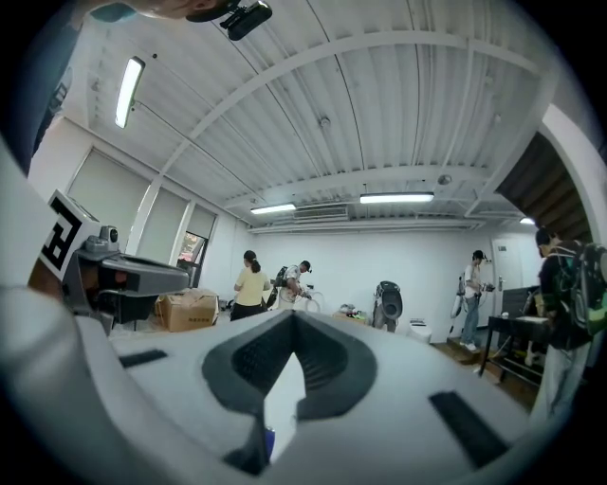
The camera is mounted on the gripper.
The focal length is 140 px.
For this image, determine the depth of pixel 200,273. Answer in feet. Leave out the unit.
10.4
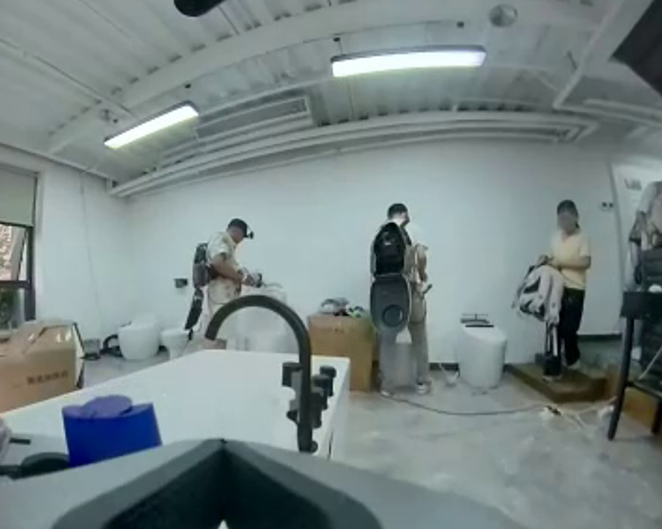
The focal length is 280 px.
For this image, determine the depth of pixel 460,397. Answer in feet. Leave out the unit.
7.3
